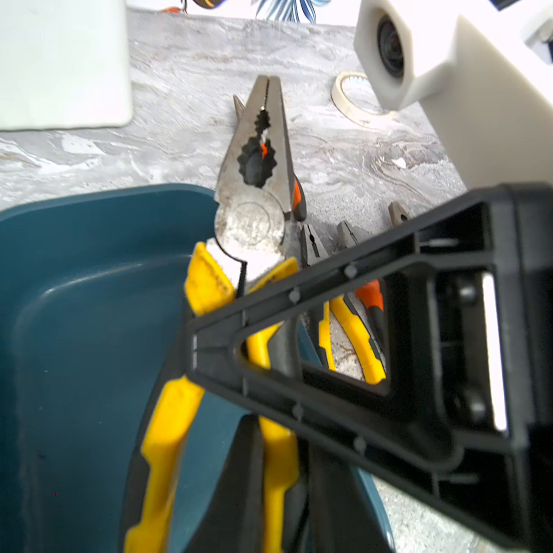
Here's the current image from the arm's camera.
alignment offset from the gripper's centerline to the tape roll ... right 4.5 in, then up 2.2 in
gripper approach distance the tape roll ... 15.1 in
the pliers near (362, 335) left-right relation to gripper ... right
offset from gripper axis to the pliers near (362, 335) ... right 2.3 in, then down 2.7 in
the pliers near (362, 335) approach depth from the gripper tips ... 5.0 in
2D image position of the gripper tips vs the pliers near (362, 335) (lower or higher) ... lower
